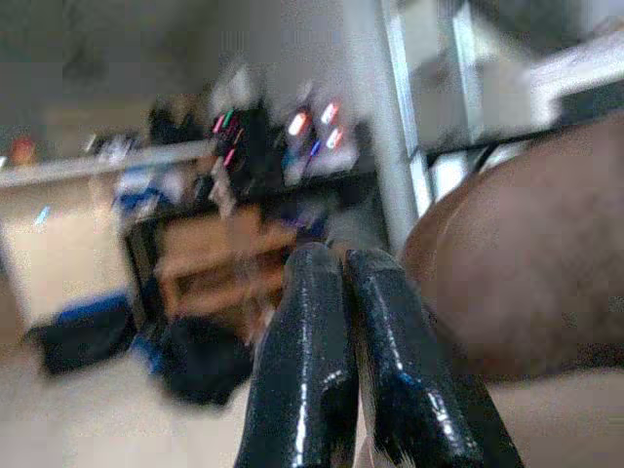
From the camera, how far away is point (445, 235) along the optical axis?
0.556 meters

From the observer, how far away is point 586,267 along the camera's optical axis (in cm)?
51.5

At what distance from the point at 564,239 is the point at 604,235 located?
4.7 cm

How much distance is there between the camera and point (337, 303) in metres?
0.069

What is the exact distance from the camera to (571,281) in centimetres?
51.8

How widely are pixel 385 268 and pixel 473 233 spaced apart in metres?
0.512

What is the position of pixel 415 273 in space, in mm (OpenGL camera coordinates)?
(147, -59, -562)

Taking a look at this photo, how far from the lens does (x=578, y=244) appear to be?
1.714ft

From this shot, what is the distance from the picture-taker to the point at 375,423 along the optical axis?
0.205 feet

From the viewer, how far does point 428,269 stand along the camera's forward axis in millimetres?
549

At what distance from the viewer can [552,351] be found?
51.8 cm

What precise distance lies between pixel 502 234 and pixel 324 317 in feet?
1.775

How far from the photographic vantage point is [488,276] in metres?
0.527

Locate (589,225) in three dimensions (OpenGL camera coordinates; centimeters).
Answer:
(36.9, 0.9, -52.4)

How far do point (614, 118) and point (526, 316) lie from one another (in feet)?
1.164

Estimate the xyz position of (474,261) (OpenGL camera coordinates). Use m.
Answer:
(0.218, -0.040, -0.532)

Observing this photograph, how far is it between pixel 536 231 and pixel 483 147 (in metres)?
0.406
